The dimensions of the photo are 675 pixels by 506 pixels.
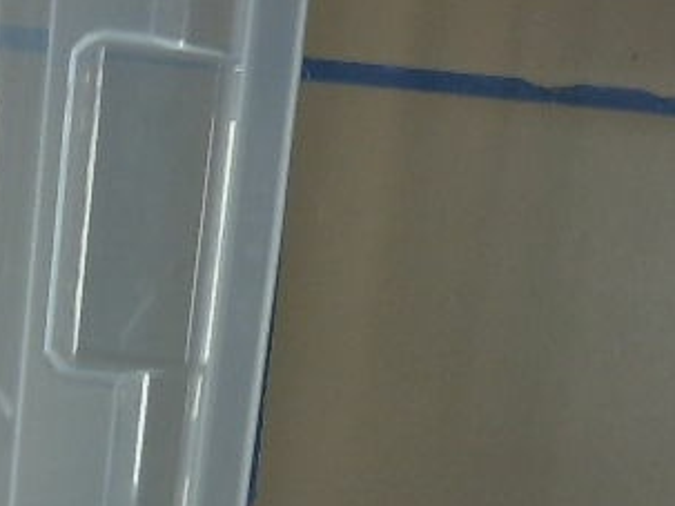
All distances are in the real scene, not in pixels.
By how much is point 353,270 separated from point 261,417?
78 mm

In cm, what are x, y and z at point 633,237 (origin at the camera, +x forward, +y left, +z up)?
(47.0, -13.1, 0.7)

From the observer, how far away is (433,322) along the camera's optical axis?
46.7cm

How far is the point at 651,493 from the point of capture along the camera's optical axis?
0.50m

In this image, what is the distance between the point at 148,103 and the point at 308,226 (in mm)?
87

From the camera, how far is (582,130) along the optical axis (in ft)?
1.50

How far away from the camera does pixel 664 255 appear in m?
0.47

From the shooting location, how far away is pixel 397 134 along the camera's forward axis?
0.45 metres

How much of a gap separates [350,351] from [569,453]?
0.11 meters

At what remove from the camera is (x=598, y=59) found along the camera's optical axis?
0.45 m

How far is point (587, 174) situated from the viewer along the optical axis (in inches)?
18.15

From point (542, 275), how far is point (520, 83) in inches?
3.38

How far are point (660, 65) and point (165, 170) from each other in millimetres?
218

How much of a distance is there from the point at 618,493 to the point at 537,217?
139mm

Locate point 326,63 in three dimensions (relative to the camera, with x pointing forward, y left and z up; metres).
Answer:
(0.435, 0.005, 0.080)

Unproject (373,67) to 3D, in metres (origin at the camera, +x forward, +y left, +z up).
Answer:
(0.439, -0.015, 0.079)

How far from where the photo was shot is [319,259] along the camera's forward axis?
0.45 meters

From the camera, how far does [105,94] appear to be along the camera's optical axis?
0.43 m
